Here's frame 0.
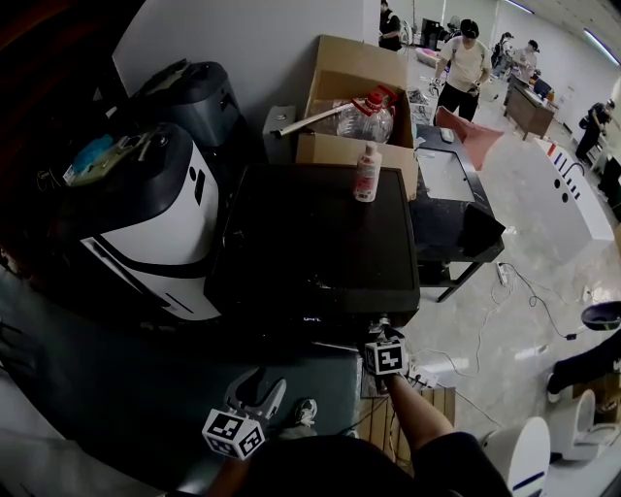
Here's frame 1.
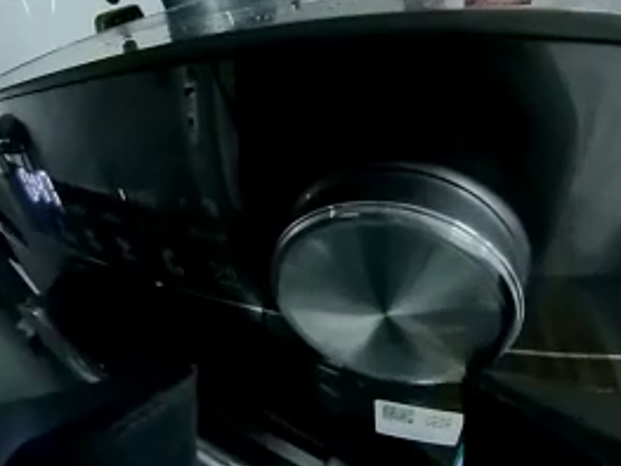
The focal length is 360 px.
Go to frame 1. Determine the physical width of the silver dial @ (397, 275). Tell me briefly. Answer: Something like 0.058 m.
